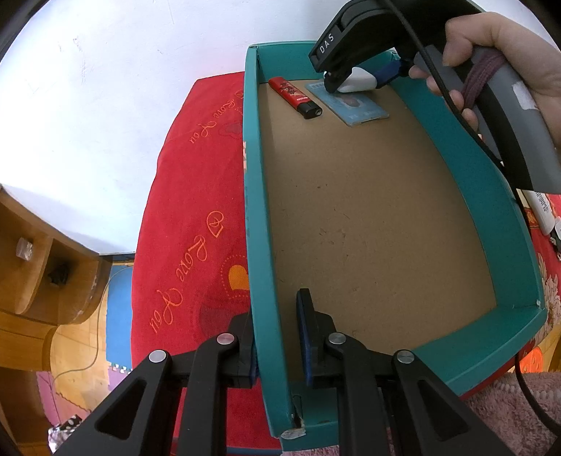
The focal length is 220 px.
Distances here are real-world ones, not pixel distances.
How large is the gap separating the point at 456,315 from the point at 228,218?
19.3 centimetres

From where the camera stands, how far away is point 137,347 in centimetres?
12.8

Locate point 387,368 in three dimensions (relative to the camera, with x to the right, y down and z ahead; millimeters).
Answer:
(39, 50, 62)

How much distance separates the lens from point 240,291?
0.455ft

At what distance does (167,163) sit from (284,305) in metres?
0.18

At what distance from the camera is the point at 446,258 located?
0.457 ft

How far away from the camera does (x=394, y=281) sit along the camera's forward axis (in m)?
0.14

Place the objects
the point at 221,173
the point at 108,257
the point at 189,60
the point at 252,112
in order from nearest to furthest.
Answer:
the point at 252,112 < the point at 221,173 < the point at 189,60 < the point at 108,257

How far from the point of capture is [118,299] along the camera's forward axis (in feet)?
2.88

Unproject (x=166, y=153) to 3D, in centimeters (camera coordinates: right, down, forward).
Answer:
(-12.7, -8.4, 21.6)

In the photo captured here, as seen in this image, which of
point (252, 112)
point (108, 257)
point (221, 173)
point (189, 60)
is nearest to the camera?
point (252, 112)

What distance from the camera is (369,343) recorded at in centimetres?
11.8

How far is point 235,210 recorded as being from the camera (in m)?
0.17

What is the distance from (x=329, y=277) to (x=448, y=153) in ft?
0.58

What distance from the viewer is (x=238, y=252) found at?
15.0cm

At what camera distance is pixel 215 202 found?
17.3 cm

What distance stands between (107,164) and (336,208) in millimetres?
540

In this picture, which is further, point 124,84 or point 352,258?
point 124,84

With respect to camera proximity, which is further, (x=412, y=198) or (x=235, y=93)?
(x=235, y=93)

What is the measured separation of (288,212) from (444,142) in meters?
0.18

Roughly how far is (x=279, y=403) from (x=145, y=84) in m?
0.43

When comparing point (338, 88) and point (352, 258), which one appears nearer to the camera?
point (352, 258)

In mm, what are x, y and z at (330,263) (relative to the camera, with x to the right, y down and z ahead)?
(33, 23, 142)
